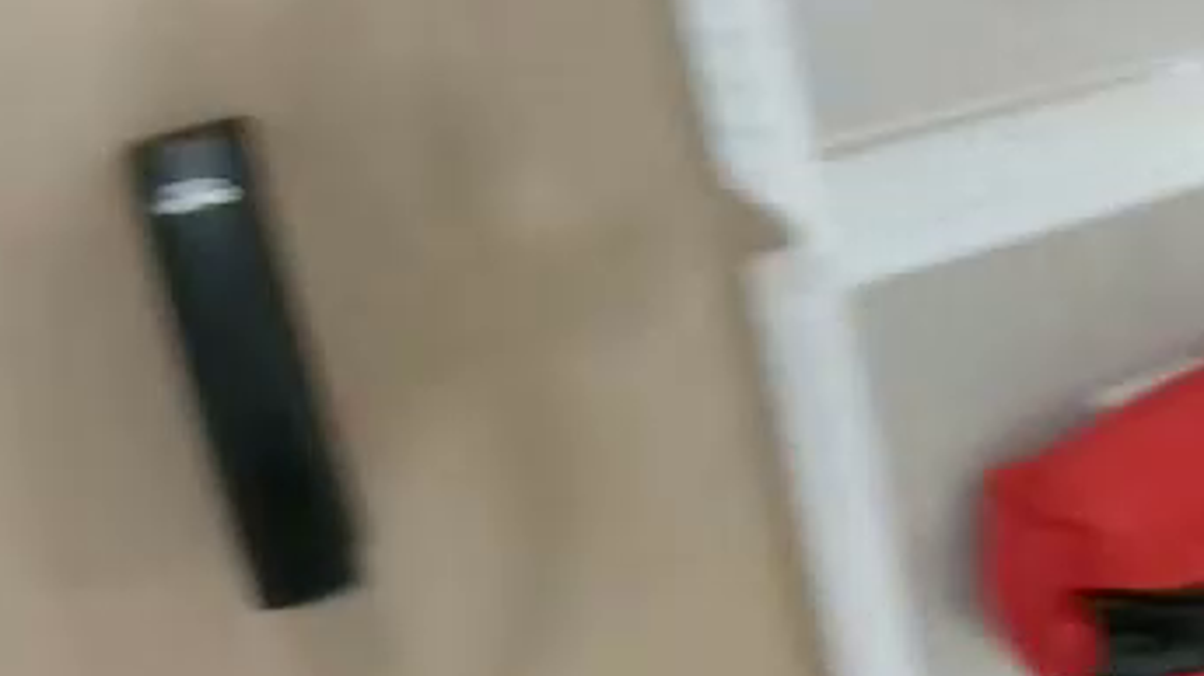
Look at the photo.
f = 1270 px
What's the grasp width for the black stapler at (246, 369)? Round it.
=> About 3 cm
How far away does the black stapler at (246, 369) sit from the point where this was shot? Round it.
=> About 28 cm
